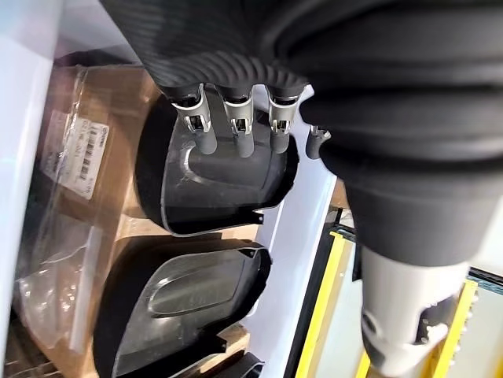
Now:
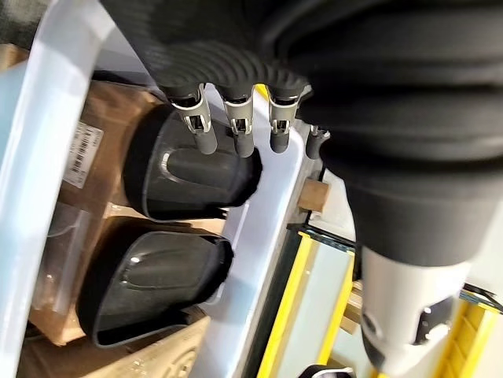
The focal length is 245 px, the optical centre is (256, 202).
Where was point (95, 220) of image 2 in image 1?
[108, 238]
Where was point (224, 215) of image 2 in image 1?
[260, 220]
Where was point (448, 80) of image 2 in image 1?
on the gripper
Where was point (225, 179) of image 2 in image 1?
[257, 175]
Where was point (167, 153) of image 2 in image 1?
[188, 148]
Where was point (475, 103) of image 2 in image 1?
on the gripper
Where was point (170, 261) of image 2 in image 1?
[201, 278]
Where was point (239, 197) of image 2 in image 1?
[274, 195]
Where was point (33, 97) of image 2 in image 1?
out of view
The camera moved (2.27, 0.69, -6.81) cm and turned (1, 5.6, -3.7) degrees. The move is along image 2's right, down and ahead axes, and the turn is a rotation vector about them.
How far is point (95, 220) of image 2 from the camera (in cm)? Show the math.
Same point in image 1: (108, 238)
Lens distortion: small
Without the rotation = (108, 238) rotated by (-1, -5.6, 3.7) degrees = (70, 234)
Disparity in x = 70 - 95 = -25 px
Pixels from centre = 70 - 256 = -186 px
Depth = (focal length * move right - pixels from centre * move ahead) / disparity = (245 * 2.27 - (-186) * (-6.81)) / (-25) = (556.15 - 1266.66) / (-25) = -710.51 / (-25) = 28.4 cm
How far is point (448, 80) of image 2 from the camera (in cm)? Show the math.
Same point in image 1: it moves with the camera, so can't triangulate
Estimated depth: about 4.2 cm
